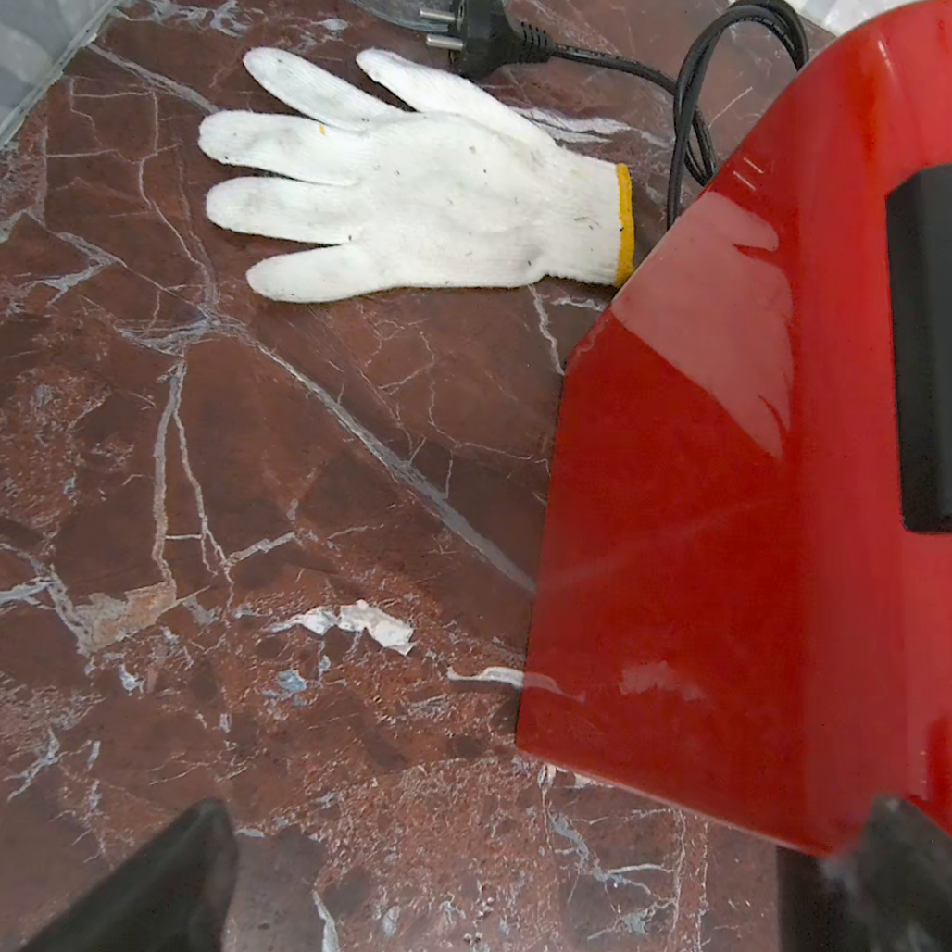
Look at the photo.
> How far to the side of the end effector does the white work glove at pixel x=442, y=196 lie?
Left 52 mm.
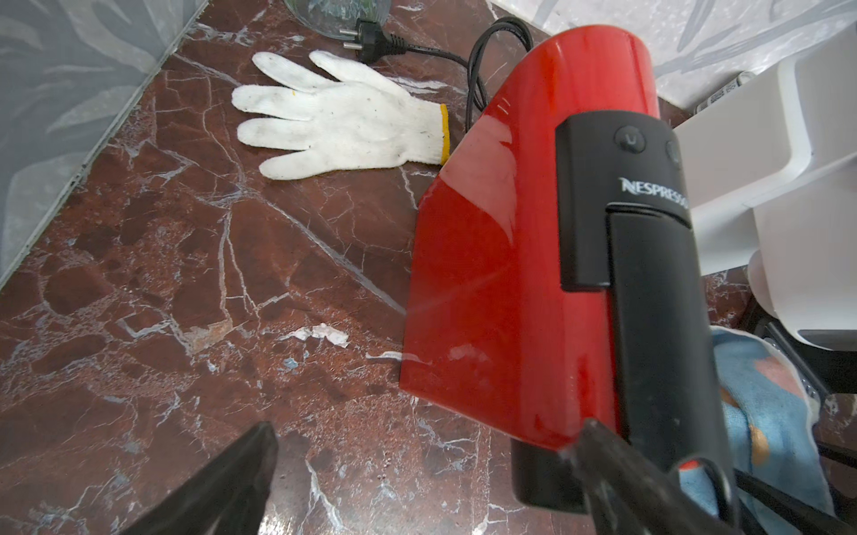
> How far to the side of the end effector does the red machine at pixel x=558, y=326 lie?
Right 49 mm.
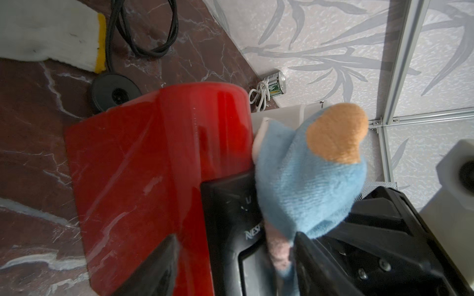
> How far to the side of the end effector does the cloth at pixel x=56, y=30 lie?
Left 190 mm.
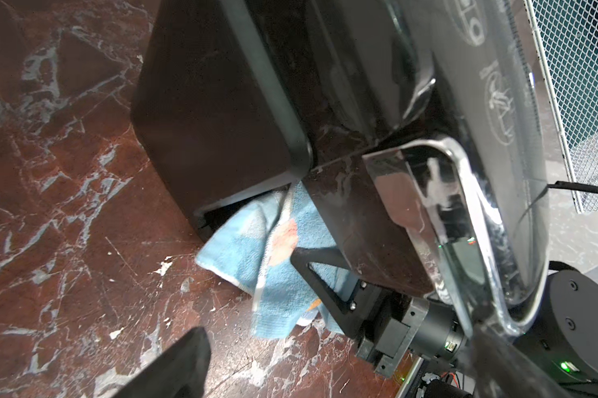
> How far to the side of the end effector does the cloth at pixel x=247, y=252 lie?
Left 74 mm.
